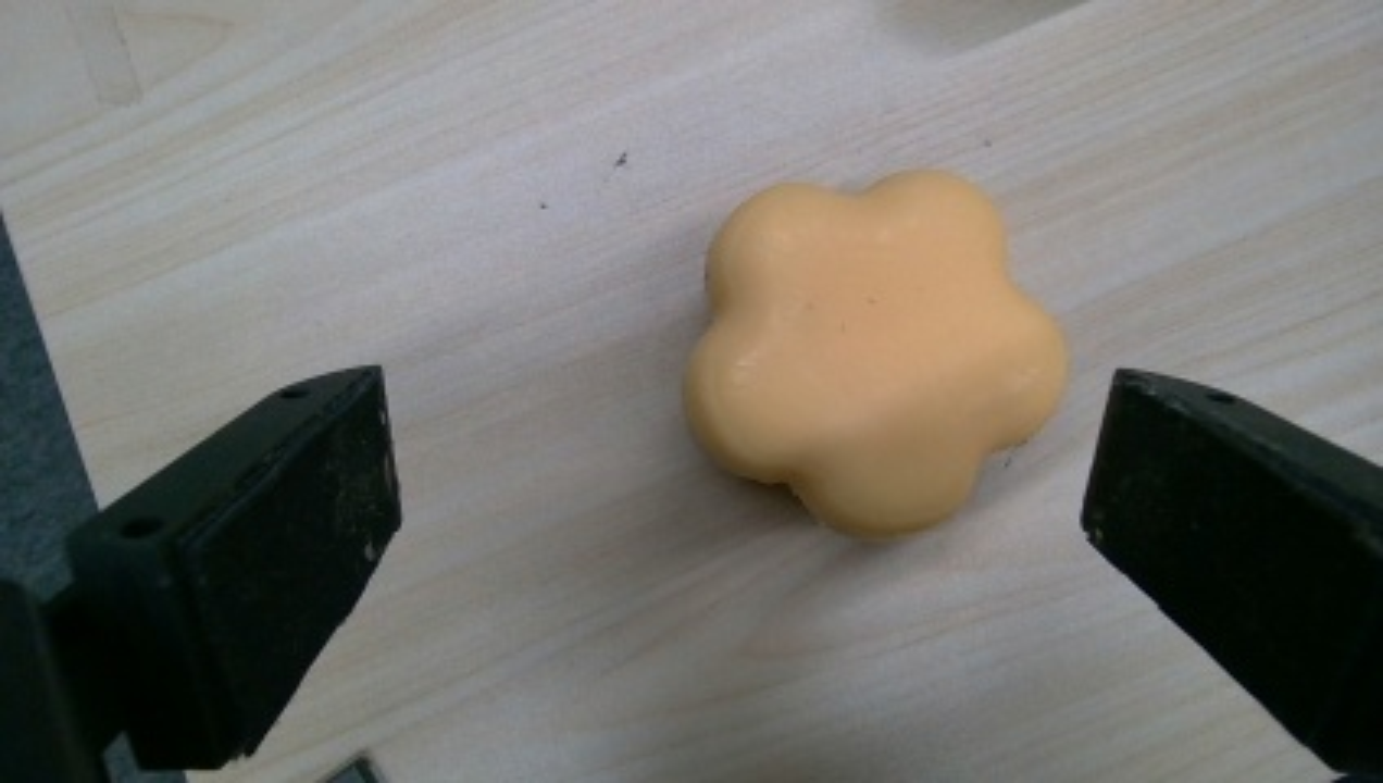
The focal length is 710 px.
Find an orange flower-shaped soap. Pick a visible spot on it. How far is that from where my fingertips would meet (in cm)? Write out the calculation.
Where the fingertips would meet: at (755, 404), depth ≈ 11.2 cm
Orange flower-shaped soap: at (875, 347), depth ≈ 11.6 cm
Forward = object depth − fingertip depth = 11.6 − 11.2 = 0.4 cm
Right of the fingertips ≈ 2.0 cm
Down from the fingertips ≈ -0.9 cm
Distance = √(forward² + right² + down²) = √(0.4² + 2.0² + (-0.9)²) = 2.2 cm
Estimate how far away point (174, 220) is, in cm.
15.2
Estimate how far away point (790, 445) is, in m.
0.115
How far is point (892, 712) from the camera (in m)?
0.142
